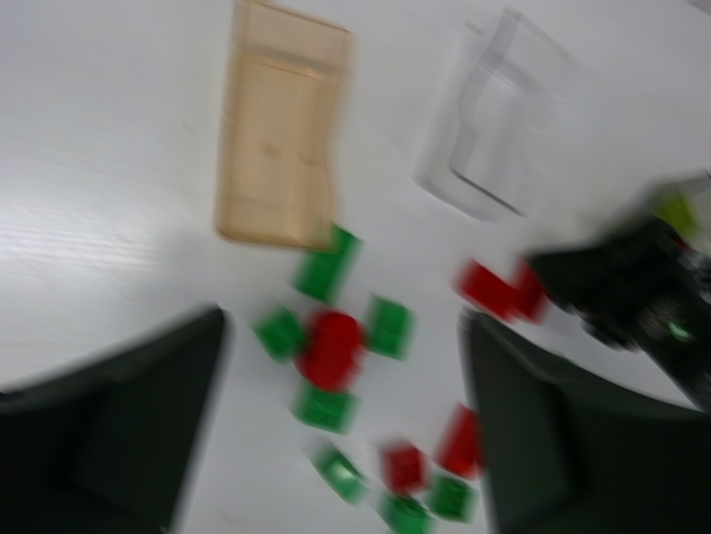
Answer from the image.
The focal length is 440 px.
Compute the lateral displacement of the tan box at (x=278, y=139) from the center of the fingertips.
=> 2.3 inches to the left.
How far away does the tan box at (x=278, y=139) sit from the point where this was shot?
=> 14.1 inches.
